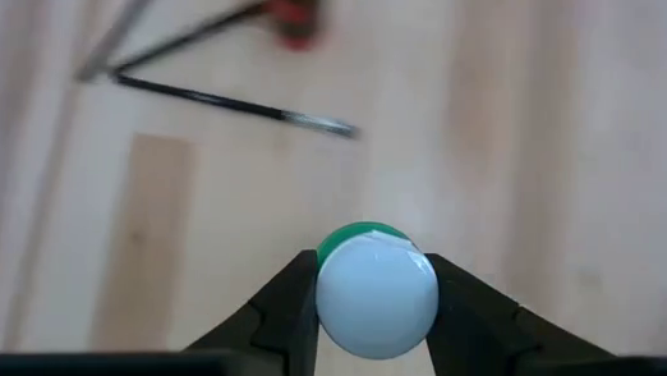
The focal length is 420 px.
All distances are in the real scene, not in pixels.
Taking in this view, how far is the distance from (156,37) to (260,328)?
23.3 cm

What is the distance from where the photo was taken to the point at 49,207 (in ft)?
0.756

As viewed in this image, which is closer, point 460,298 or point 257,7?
point 460,298

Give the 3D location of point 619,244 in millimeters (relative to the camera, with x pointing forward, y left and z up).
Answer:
(249, -173, -35)

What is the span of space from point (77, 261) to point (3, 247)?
4.1 cm

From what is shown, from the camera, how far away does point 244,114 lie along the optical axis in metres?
0.244

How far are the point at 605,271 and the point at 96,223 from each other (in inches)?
11.75

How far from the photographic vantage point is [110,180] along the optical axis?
0.769 feet

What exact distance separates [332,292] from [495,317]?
0.107ft

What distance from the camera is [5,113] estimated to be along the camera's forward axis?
235 mm

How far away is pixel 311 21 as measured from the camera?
0.736 ft

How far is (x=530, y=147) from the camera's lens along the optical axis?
0.253 m

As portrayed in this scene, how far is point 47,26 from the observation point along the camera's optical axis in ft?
0.798

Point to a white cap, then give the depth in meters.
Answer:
(377,292), 0.087 meters

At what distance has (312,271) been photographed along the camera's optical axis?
91mm

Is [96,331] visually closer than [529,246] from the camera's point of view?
Yes

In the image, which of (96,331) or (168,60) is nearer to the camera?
(96,331)

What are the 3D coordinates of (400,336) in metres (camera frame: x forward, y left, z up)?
(0.086, -0.014, -0.031)
